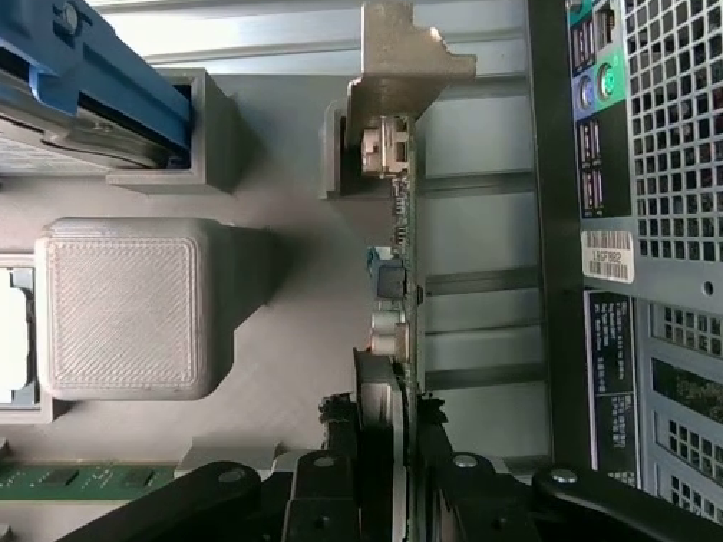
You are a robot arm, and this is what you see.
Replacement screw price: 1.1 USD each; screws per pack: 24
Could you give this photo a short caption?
Robot gripper holding a circuit board

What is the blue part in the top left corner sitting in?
A grey holder

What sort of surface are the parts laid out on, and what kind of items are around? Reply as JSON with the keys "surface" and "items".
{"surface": "plain grey", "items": "computer hardware parts"}

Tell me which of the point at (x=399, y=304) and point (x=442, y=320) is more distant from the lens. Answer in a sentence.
For the point at (x=399, y=304) versus point (x=442, y=320), the deeper object is point (x=442, y=320).

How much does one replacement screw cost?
One replacement screw costs 1.1 USD.

